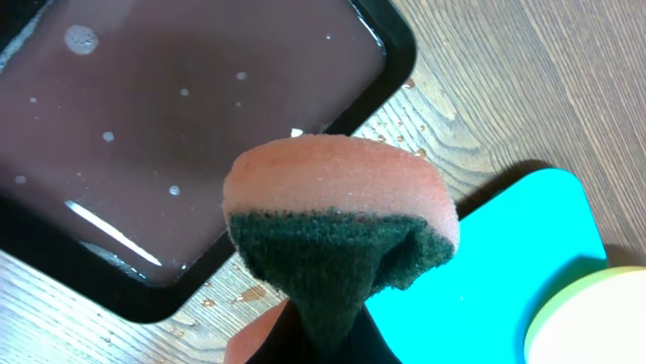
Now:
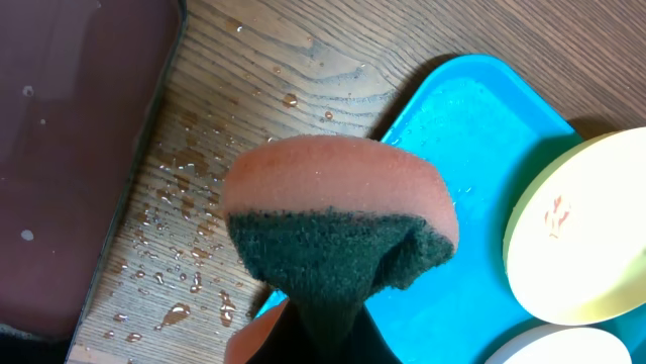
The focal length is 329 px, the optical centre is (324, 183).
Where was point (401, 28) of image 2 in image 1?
[518, 130]
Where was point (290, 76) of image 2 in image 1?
[428, 136]
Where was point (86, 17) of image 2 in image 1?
[309, 37]
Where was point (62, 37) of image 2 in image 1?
[284, 45]
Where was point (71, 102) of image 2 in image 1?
[264, 96]
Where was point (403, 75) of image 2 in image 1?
[504, 164]
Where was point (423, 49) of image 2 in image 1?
[525, 150]
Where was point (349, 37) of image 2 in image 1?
[481, 124]
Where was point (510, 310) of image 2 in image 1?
out of view
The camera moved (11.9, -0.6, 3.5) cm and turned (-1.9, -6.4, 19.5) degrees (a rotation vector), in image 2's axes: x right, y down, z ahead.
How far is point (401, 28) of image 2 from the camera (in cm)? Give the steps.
In image 1: (518, 130)
Lens distortion: small
Corrected for the turn = (518, 130) rotated by (1.9, 6.4, -19.5) degrees = (539, 41)
Disparity in x = 539 − 401 = 138 px
Pixels from centre = 539 − 324 = 215 px
Depth = (focal length × move right − pixels from centre × move ahead) ÷ disparity = (329 × 11.9 − 215 × 3.5) ÷ 138 = (3915.1 − 752.5) ÷ 138 = 3162.6 ÷ 138 = 22.9 cm
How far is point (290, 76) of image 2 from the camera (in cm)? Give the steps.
In image 1: (428, 136)
Lens distortion: small
Corrected for the turn = (428, 136) rotated by (1.9, 6.4, -19.5) degrees = (445, 83)
Disparity in x = 445 − 290 = 155 px
Pixels from centre = 445 − 324 = 121 px
Depth = (focal length × move right − pixels from centre × move ahead) ÷ disparity = (329 × 11.9 − 121 × 3.5) ÷ 155 = (3915.1 − 423.5) ÷ 155 = 3491.6 ÷ 155 = 22.5 cm
